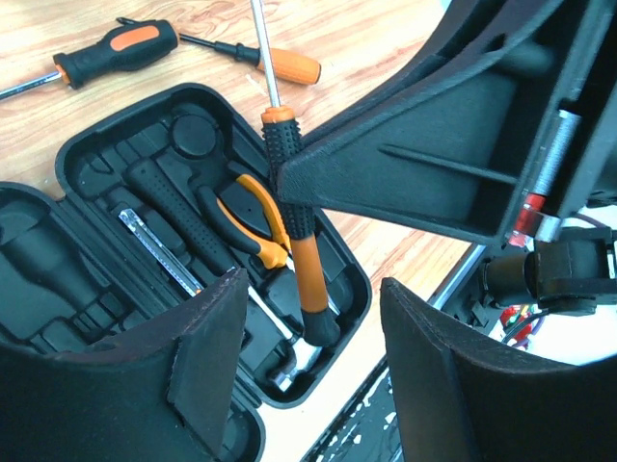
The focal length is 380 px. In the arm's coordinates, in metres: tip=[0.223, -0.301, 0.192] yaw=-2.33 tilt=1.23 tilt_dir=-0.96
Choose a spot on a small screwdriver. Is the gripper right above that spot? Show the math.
Small screwdriver: pixel (281, 130)
Spot straight below the gripper: (312, 281)
Offset right in the image ≈ -0.030 m
Offset up in the image ≈ 0.040 m
Image right, in the arm's axes = (cos(yaw), sin(yaw)) = (cos(-2.33), sin(-2.33)) = (-0.688, -0.725)
Image up, in the arm's axes = (-sin(yaw), cos(yaw)) = (0.725, -0.688)
Move = offset right × image right + offset up × image up = -0.030 × (-0.688, -0.725) + 0.040 × (0.725, -0.688) = (0.050, -0.006) m
Goal = tip + move = (0.223, -0.301) + (0.050, -0.006) = (0.273, -0.307) m
Length of the move = √(0.050² + (-0.006)²) = 0.050 m
Lined up (within 0.02 m)? 0.050 ≥ 0.02, so no
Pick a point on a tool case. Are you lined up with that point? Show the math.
Tool case: pixel (82, 283)
Spot straight below the gripper: (312, 281)
Offset right in the image ≈ -0.086 m
Offset up in the image ≈ 0.011 m
Image right, in the arm's axes = (cos(yaw), sin(yaw)) = (cos(-2.33), sin(-2.33)) = (-0.688, -0.725)
Image up, in the arm's axes = (-sin(yaw), cos(yaw)) = (0.725, -0.688)
Move = offset right × image right + offset up × image up = -0.086 × (-0.688, -0.725) + 0.011 × (0.725, -0.688) = (0.067, 0.055) m
Goal = tip + move = (0.223, -0.301) + (0.067, 0.055) = (0.290, -0.246) m
Length of the move = √(0.067² + 0.055²) = 0.087 m
Lined up (within 0.02 m)? 0.087 ≥ 0.02, so no
